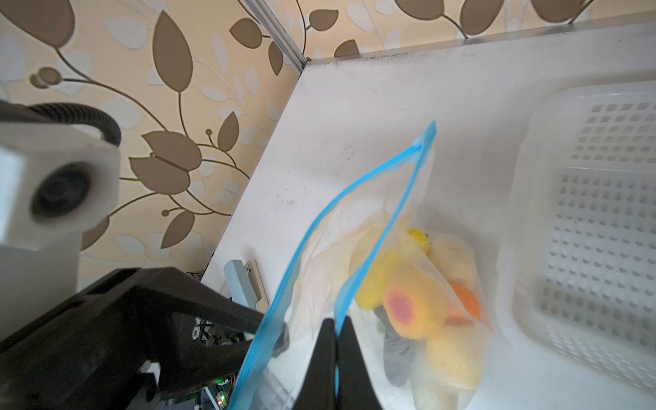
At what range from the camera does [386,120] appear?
50.5 centimetres

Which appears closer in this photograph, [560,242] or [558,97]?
[558,97]

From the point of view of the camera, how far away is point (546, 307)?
27.6cm

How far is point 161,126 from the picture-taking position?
0.56 m

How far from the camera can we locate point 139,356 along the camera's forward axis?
0.395ft

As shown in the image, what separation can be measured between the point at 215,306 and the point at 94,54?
2.046 ft

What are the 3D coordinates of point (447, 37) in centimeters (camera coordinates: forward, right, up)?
(50.7, 24.4, 33.4)

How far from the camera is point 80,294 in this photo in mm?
115

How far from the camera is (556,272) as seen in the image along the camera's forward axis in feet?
0.92

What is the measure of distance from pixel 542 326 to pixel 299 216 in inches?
17.26

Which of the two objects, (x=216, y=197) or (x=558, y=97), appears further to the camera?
(x=216, y=197)

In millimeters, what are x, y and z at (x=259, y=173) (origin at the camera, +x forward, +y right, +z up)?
(681, -230, 70)

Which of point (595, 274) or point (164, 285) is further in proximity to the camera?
point (595, 274)

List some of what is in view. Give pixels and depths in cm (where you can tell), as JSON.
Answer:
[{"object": "white perforated basket", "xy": [585, 213], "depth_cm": 28.5}, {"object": "blue zipper", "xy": [354, 198]}]

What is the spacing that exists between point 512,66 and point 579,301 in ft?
1.19

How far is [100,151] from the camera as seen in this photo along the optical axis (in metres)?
0.09

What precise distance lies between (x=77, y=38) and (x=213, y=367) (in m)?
0.64

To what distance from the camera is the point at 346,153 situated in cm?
53.0
